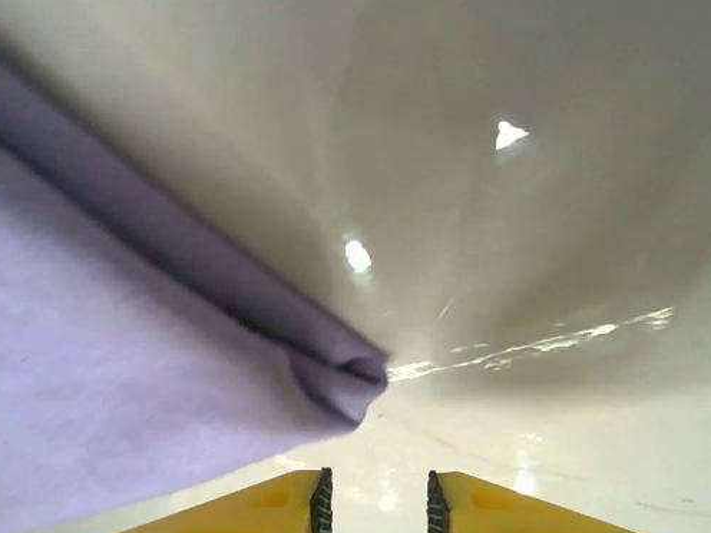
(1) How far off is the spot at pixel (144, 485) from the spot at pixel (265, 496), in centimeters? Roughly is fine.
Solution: 7
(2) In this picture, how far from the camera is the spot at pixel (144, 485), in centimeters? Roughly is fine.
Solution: 14
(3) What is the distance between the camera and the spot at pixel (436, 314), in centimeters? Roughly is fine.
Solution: 8
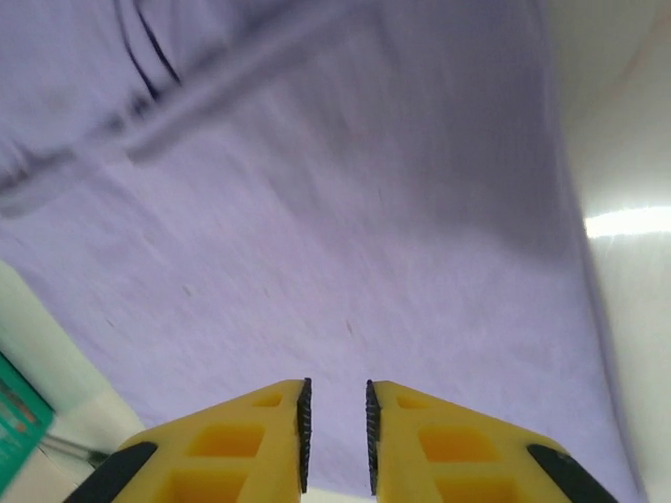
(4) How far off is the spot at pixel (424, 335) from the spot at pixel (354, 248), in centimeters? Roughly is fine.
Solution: 4
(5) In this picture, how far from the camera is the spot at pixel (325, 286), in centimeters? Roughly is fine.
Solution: 16
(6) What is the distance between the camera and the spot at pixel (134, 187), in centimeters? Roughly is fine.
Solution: 18
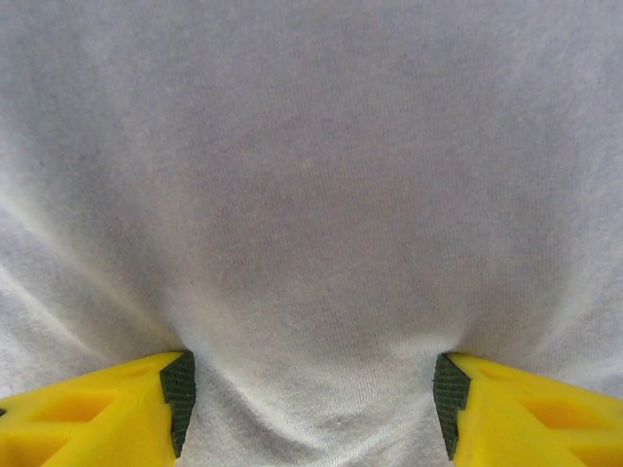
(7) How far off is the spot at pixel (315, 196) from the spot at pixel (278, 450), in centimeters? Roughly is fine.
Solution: 7
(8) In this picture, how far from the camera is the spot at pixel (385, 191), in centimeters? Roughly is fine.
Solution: 8
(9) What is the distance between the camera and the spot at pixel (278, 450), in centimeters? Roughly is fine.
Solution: 10
